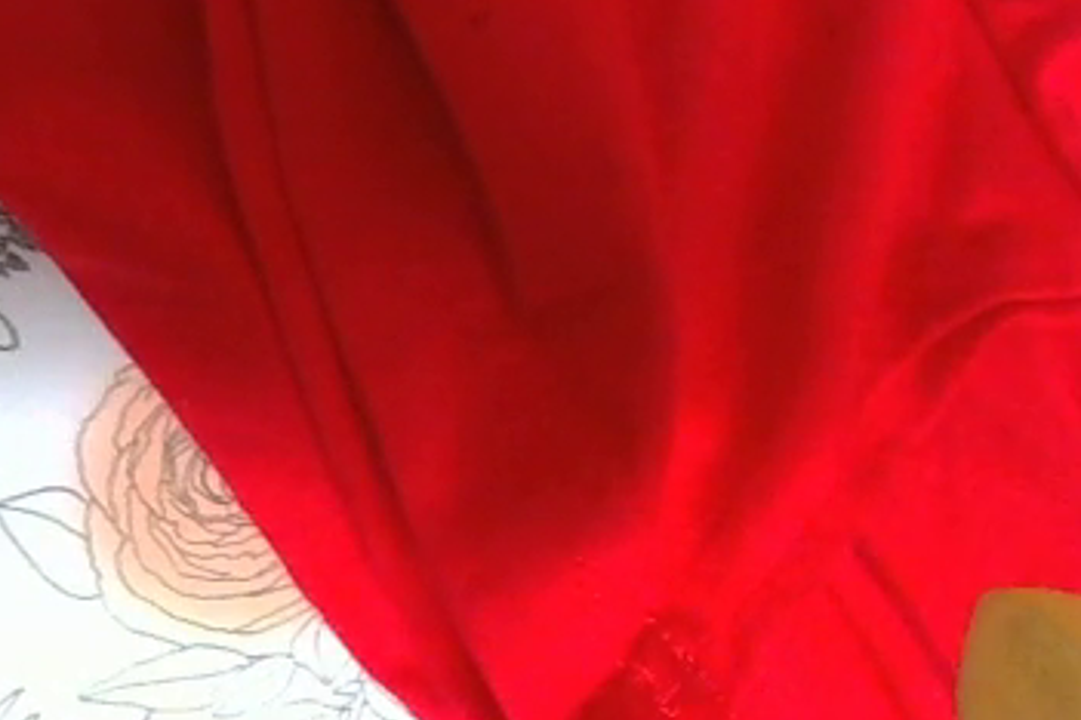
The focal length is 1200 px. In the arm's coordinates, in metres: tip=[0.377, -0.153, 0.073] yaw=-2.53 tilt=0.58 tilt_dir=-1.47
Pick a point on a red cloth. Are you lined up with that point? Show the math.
Red cloth: pixel (651, 10)
Spot straight below the gripper: (307, 521)
Error right in the picture ≈ 0.046 m
Error up in the picture ≈ 0.063 m
Picture right, in the arm's axes = (cos(yaw), sin(yaw)) = (cos(-2.53), sin(-2.53)) = (-0.819, -0.574)
Picture up, in the arm's axes = (-sin(yaw), cos(yaw)) = (0.574, -0.819)
Move = error right × picture right + error up × picture up = 0.046 × (-0.819, -0.574) + 0.063 × (0.574, -0.819) = (-0.002, -0.078) m
New position = tip + move = (0.377, -0.153) + (-0.002, -0.078) = (0.375, -0.231) m
Distance to move = √((-0.002)² + (-0.078)²) = 0.078 m
Lined up (within 0.02 m)? 0.078 ≥ 0.02, so no
